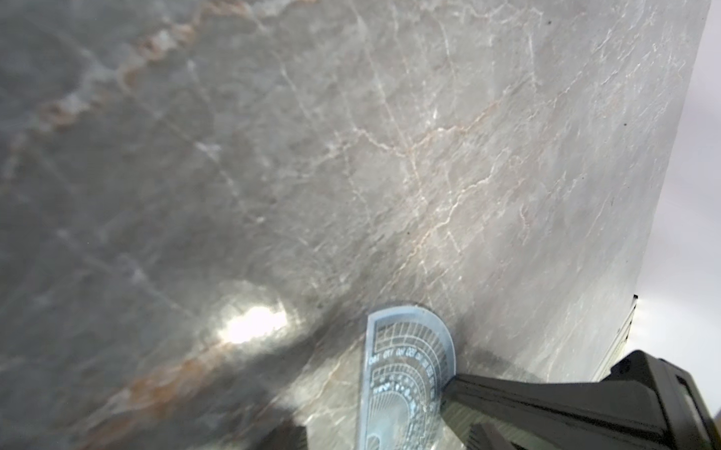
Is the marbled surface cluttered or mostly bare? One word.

Bare

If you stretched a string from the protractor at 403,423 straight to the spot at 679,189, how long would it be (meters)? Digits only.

0.48

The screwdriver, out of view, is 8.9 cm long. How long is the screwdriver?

8.9 cm

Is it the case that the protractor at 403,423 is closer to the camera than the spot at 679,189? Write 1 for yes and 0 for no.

1

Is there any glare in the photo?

Yes, a bright reflection shines off the marbled surface toward the lower left.

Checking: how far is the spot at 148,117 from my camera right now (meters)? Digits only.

0.06

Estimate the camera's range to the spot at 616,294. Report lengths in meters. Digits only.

0.36

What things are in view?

A clear protractor, dark gripper parts and a grey marbled surface with a pale area beside it.

